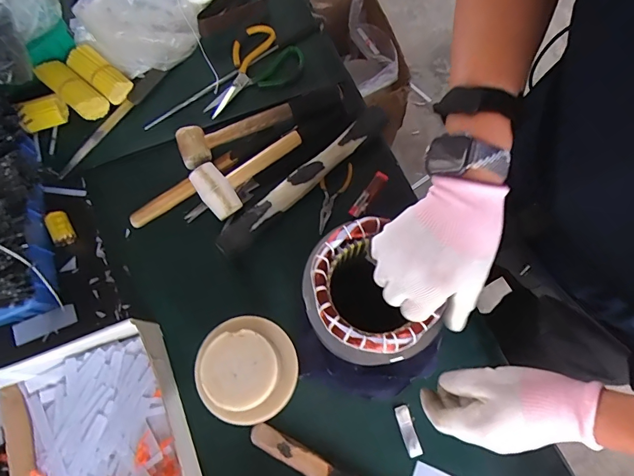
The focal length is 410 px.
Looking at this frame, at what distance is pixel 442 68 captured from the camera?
67.30 inches

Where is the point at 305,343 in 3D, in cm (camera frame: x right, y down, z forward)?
(-1.5, 13.8, 53.5)

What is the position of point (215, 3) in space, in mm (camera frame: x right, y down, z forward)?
(-175, -404, 707)

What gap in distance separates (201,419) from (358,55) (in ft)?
3.974

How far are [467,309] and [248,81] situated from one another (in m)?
0.511

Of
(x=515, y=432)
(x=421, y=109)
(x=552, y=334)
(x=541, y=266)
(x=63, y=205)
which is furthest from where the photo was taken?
(x=421, y=109)

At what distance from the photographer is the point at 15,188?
50.5 centimetres

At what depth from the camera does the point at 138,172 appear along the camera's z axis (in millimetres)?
645

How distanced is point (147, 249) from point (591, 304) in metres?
0.576

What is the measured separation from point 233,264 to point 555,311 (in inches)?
17.66

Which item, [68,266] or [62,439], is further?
[68,266]

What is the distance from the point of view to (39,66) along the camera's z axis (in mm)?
657

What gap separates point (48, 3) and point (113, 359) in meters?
0.571

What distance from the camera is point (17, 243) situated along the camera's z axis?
1.632 feet

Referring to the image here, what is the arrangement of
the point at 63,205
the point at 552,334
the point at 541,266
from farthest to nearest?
the point at 63,205
the point at 552,334
the point at 541,266

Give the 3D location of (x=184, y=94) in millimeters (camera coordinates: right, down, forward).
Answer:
(-217, -235, 673)

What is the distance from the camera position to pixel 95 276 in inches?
23.77

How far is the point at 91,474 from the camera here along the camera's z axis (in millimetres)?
487

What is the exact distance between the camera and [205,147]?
2.003 feet

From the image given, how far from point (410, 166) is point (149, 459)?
1294 millimetres

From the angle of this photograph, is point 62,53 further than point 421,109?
No

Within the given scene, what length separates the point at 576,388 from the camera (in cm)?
34.3

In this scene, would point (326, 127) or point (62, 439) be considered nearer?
point (62, 439)
